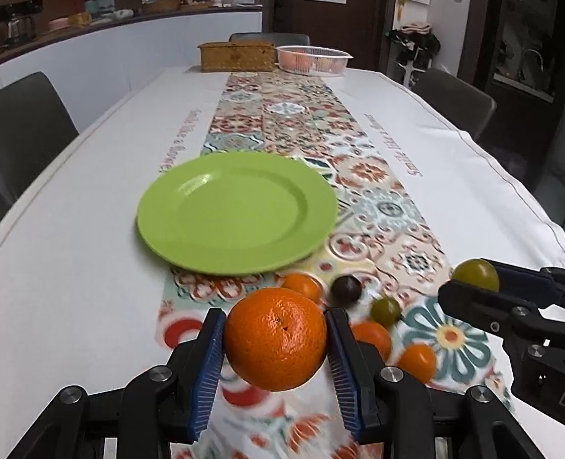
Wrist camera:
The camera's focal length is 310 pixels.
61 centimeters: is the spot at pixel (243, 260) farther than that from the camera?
No.
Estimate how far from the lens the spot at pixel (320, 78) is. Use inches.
36.3 inches.
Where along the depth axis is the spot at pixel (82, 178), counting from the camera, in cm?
40.7 centimeters.
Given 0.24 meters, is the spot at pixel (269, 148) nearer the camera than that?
No.
